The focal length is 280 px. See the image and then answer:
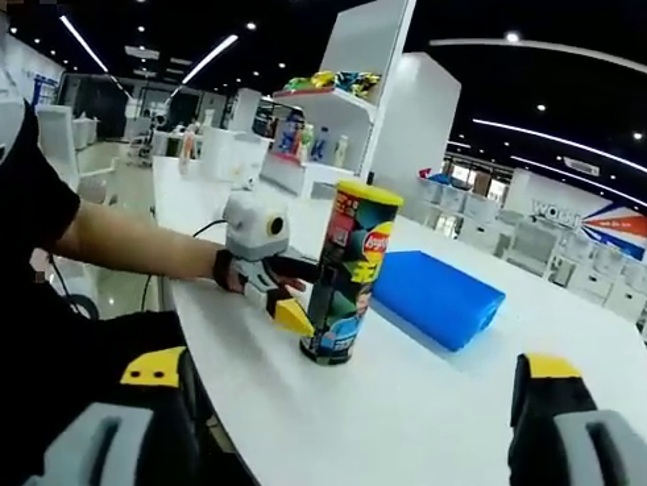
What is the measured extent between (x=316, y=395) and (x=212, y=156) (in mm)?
1168

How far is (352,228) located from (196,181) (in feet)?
3.462

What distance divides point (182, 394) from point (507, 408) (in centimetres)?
37.0

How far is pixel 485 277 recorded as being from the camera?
76.7 centimetres

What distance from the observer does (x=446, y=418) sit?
245mm

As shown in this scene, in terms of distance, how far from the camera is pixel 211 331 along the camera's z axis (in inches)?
12.41

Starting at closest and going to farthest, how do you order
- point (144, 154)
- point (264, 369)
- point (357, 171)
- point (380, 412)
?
point (380, 412), point (264, 369), point (357, 171), point (144, 154)

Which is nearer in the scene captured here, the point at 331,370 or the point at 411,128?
the point at 331,370

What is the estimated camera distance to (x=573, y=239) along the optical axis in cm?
162.2

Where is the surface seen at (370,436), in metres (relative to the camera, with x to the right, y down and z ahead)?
(0.040, 0.187, 0.217)

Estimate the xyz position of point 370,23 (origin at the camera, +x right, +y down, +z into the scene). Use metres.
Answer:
(0.263, -1.377, 1.324)

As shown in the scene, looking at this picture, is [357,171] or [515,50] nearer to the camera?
[357,171]

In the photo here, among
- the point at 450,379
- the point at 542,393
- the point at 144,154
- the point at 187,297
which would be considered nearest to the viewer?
the point at 542,393

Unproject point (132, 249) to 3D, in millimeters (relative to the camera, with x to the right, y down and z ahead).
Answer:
(-281, 15, 338)

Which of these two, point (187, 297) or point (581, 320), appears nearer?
point (187, 297)

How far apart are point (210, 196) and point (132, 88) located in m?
6.990

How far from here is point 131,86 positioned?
192.22 inches

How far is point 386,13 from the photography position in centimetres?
121.9

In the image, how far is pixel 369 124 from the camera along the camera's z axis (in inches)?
53.33

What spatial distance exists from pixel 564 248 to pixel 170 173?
2.842m

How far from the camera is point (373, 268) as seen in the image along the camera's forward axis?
267 mm

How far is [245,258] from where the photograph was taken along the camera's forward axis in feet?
1.113

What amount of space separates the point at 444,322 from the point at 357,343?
5.51 inches
